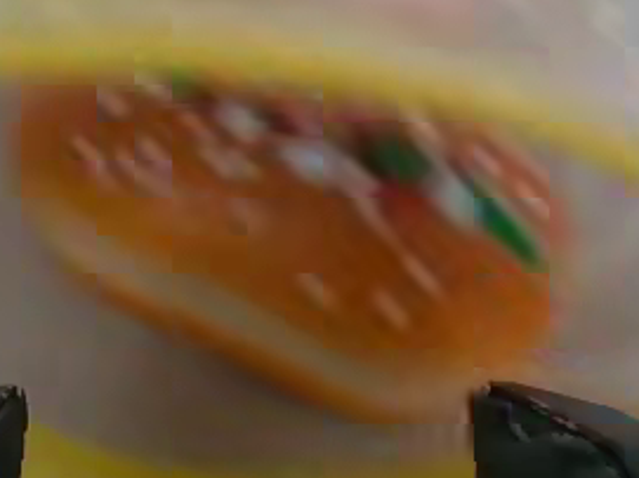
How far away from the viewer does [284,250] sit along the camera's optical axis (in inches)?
6.19

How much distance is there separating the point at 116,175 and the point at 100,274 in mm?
18

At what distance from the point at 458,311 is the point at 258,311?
0.032m

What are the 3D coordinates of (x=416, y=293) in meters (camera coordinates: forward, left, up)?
(0.156, -0.015, -0.009)

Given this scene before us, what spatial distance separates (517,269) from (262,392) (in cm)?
4.6

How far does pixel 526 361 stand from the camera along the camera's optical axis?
0.154 meters

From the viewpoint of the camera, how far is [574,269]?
16.2cm

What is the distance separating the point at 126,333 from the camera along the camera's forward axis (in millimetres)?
155

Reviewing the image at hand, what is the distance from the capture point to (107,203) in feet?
0.531

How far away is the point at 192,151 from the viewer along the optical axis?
16.6 centimetres

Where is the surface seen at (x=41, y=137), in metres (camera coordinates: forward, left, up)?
(0.170, 0.052, 0.019)

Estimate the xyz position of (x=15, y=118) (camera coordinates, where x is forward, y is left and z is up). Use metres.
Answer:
(0.178, 0.060, 0.024)

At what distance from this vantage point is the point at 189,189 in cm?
16.2

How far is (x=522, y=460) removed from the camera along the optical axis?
0.287 feet

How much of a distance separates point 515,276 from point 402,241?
0.019 metres

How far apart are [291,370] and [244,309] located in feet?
0.043

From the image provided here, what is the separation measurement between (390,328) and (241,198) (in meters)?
0.034

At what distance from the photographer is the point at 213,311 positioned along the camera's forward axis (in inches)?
6.04
